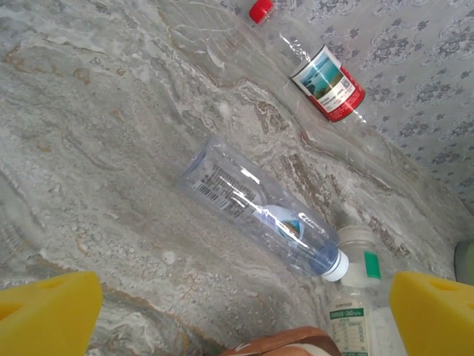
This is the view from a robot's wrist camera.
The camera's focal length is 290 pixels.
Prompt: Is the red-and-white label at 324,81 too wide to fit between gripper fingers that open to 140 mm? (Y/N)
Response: N.

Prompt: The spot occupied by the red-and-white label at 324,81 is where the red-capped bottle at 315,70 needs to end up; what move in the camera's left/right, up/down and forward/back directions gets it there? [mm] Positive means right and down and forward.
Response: (+14, +13, +4)

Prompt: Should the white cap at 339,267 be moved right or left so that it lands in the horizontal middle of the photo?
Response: left

